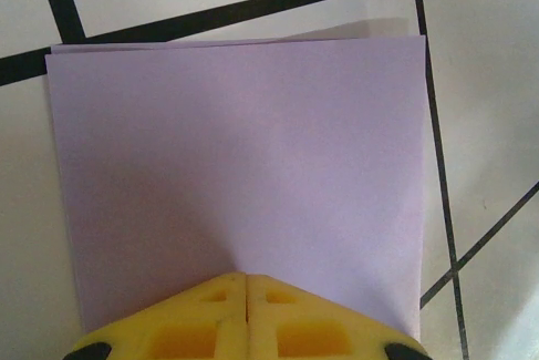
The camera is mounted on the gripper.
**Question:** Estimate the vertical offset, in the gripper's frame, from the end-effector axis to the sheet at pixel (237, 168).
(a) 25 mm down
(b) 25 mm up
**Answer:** (b) 25 mm up

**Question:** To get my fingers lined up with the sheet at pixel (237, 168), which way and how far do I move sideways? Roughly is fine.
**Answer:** 1 mm left

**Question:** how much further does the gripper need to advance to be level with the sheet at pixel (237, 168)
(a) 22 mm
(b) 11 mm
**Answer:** (b) 11 mm

